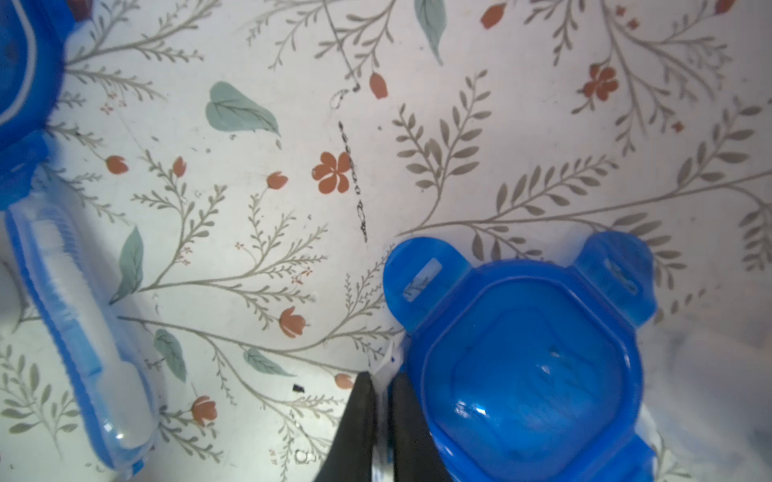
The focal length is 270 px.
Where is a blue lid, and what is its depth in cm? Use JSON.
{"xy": [524, 362], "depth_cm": 10.6}
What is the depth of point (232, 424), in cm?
11.6
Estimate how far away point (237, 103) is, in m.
0.111
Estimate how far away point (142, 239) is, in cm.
11.5
